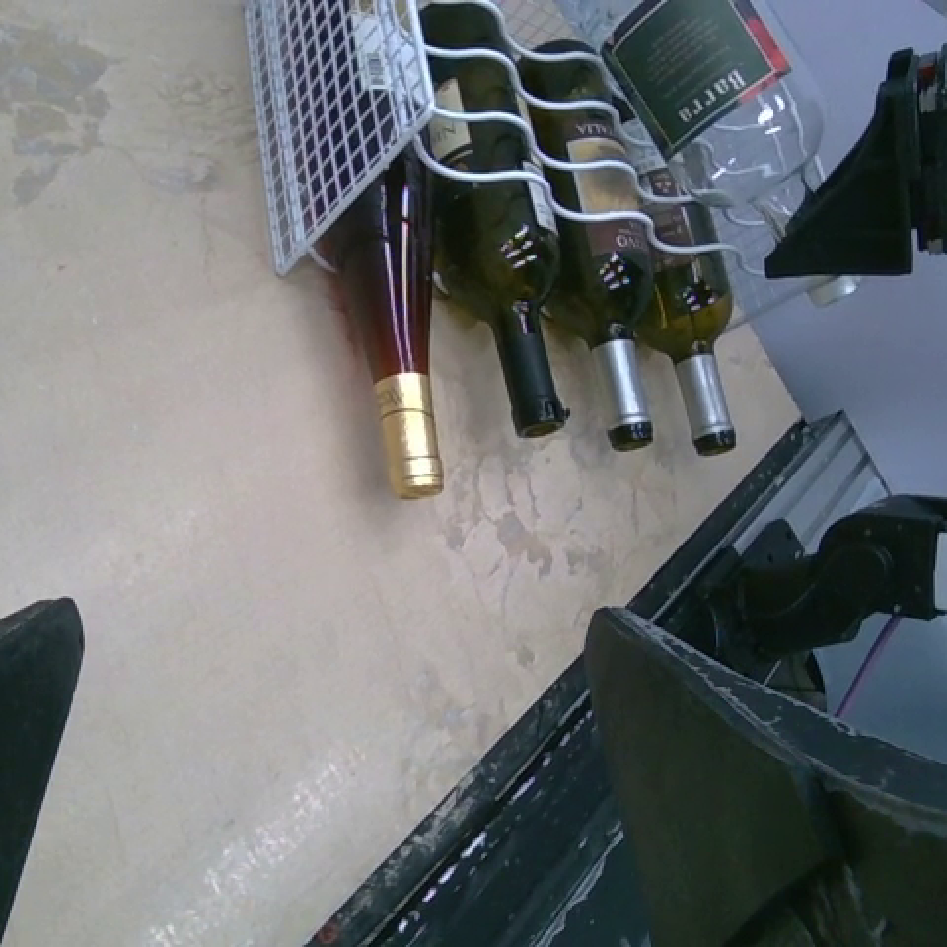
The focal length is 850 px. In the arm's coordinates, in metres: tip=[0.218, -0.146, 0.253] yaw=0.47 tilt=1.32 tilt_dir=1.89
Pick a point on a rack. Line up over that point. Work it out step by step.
Rack: at (330, 146)
Going straight down, the gripper lands at: (28, 759)
Gap right in the image ≈ 0.082 m
Gap up in the image ≈ 0.304 m
Image right, in the arm's axes = (cos(yaw), sin(yaw)) = (cos(0.47), sin(0.47)) = (0.892, 0.453)
Image up, in the arm's axes = (-sin(yaw), cos(yaw)) = (-0.453, 0.892)
Move = gap right × image right + gap up × image up = 0.082 × (0.892, 0.453) + 0.304 × (-0.453, 0.892) = (-0.065, 0.308) m
Target = tip + move = (0.218, -0.146) + (-0.065, 0.308) = (0.153, 0.162) m
Distance to move = √((-0.065)² + 0.308²) = 0.315 m
Lined up to begin with (within 0.02 m)? 0.315 ≥ 0.02, so no
